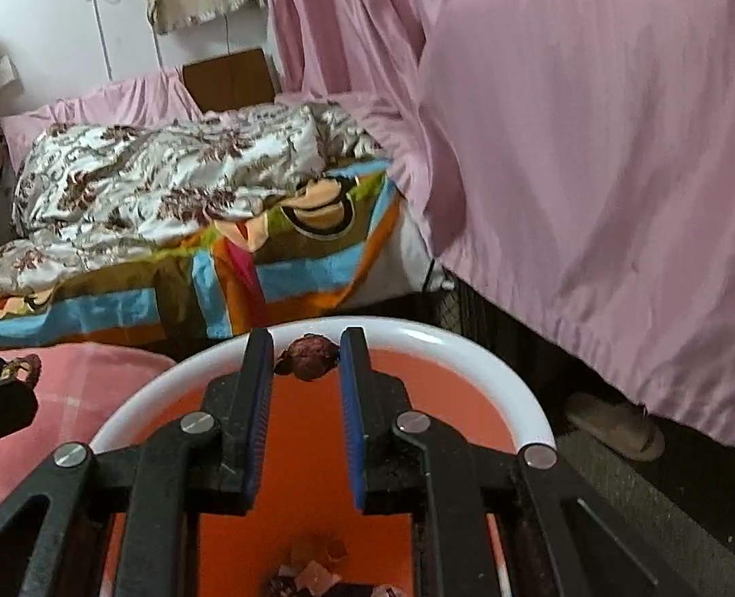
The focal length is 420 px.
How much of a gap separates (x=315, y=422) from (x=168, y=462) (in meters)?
0.291

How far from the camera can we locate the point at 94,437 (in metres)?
0.230

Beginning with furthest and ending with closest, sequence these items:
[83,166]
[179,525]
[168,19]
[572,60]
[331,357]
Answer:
[168,19]
[83,166]
[572,60]
[331,357]
[179,525]

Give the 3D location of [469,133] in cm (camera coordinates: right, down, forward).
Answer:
(13.0, -19.5, 47.1)

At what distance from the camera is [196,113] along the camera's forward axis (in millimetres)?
2111

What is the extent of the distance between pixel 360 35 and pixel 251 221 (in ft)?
2.611

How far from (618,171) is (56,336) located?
31.77 inches

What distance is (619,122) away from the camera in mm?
275

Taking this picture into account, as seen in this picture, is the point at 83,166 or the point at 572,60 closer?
the point at 572,60

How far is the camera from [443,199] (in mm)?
570

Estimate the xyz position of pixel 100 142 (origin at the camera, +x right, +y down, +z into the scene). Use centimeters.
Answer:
(-87.3, -49.7, 109.8)

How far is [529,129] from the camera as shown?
14.79 inches

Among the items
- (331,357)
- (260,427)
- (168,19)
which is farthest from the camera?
(168,19)

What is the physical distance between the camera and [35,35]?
5.173 feet

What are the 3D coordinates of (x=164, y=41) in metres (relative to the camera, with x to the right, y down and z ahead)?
(-1.229, -1.583, 2.001)

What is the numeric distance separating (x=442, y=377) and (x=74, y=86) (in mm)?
2770

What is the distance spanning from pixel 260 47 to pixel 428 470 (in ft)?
9.256

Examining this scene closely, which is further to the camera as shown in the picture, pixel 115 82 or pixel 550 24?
pixel 115 82

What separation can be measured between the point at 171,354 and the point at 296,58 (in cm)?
162.6

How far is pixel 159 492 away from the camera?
61 mm

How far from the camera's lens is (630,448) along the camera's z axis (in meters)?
0.624

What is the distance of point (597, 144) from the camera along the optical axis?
30.5 centimetres
